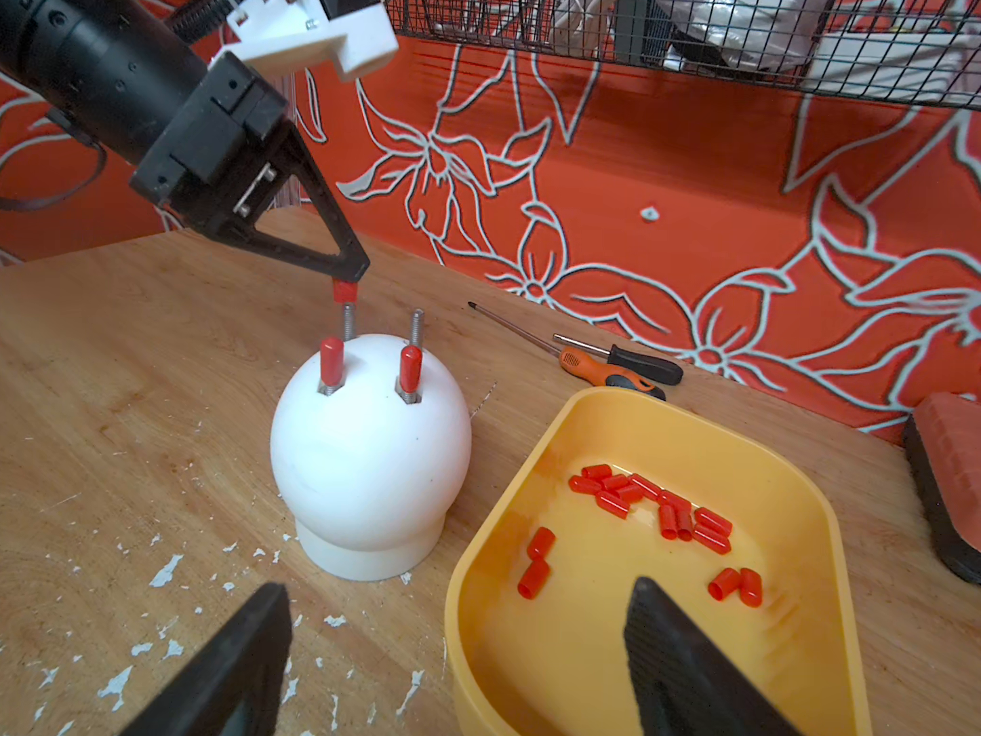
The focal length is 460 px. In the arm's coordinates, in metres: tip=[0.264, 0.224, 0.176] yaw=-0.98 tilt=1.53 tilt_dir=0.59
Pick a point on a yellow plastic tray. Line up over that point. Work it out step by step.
Yellow plastic tray: at (537, 655)
Where the gripper would land: below the picture
Error right in the picture ~ 0.062 m
Error up in the picture ~ 0.084 m
Picture right, in the arm's axes = (cos(yaw), sin(yaw)) = (cos(-0.98), sin(-0.98)) = (0.557, -0.830)
Picture up, in the arm's axes = (-sin(yaw), cos(yaw)) = (0.830, 0.557)
Move = error right * picture right + error up * picture up = 0.062 * (0.557, -0.830) + 0.084 * (0.830, 0.557) = (0.104, -0.005) m
Target = tip + move = (0.264, 0.224) + (0.104, -0.005) = (0.368, 0.219) m
Distance to move = sqrt(0.104**2 + (-0.005)**2) = 0.104 m
Lined up before the move (within 0.02 m)? 0.104 >= 0.02, so no
